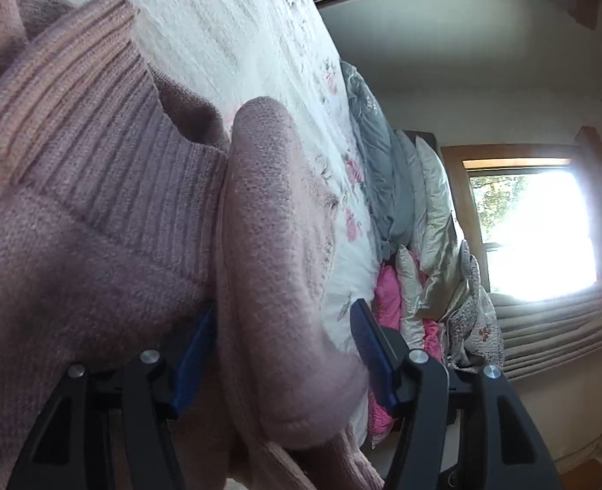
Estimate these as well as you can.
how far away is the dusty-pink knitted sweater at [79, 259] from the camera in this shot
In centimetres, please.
6.2
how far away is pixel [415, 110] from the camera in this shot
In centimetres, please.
173.7
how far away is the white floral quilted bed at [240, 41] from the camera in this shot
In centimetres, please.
18.4
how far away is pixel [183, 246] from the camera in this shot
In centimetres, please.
9.8
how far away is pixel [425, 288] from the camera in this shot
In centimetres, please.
95.7
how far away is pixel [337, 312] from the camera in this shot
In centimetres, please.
49.1
